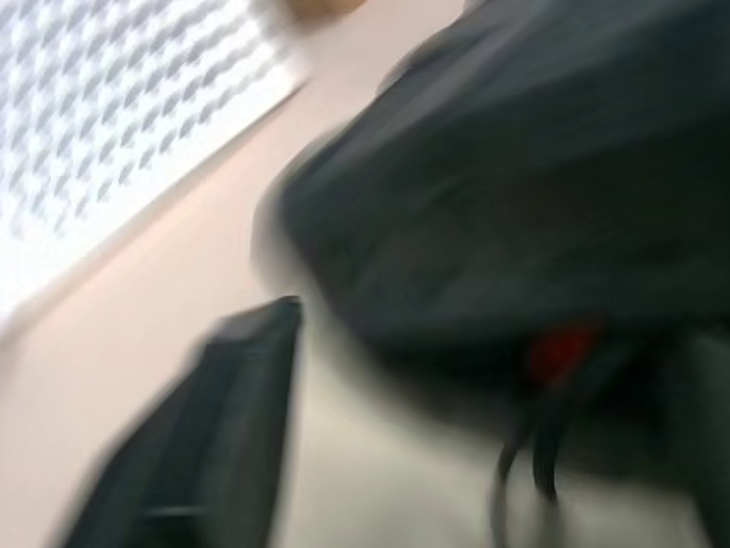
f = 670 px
The spot at pixel 156,521 is less than 3 cm from camera, true?
Answer: no
What's the distance to the spot at pixel 414,147 from the camera position? Give it in centimetres. Reply in plain English.
Answer: The spot at pixel 414,147 appears at a camera distance of 9.5 cm.
Now determine: the spot at pixel 198,58 or the spot at pixel 568,24, which is farther from the camera? Reply in plain English.
Answer: Comparing how far the spot at pixel 198,58 and the spot at pixel 568,24 are from the camera, the farther is the spot at pixel 198,58.
Between the spot at pixel 446,464 and the spot at pixel 274,454, which is at greater depth? Reply in plain English.
Answer: Of the spot at pixel 446,464 and the spot at pixel 274,454, the one farther from the camera is the spot at pixel 446,464.
What's the camera's distance to the spot at pixel 548,48? Give it in centimetres. Reply in plain English.
Answer: From the lens, the spot at pixel 548,48 is about 8.8 cm away.
